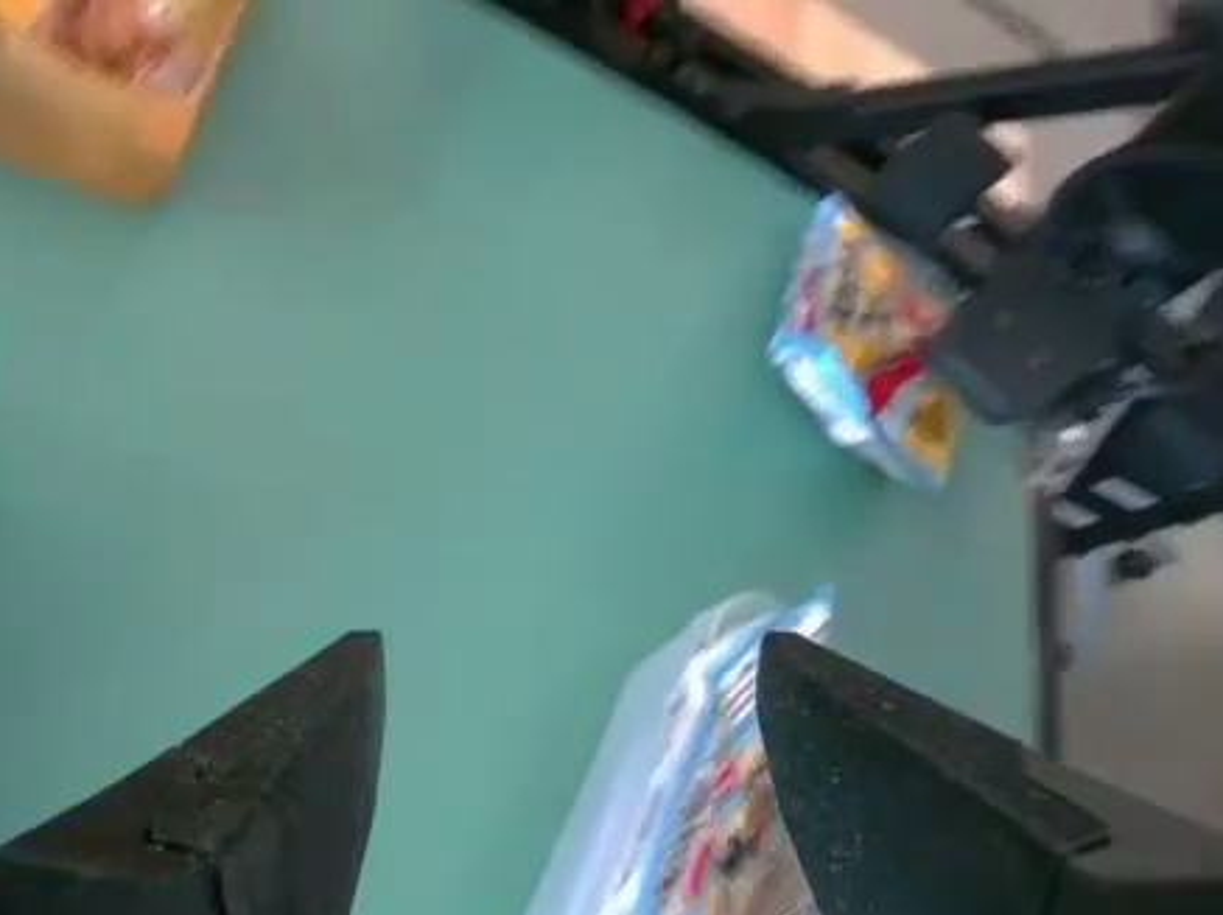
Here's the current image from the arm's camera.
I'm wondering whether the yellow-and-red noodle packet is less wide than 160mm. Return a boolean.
true
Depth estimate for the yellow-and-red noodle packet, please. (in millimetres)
459mm
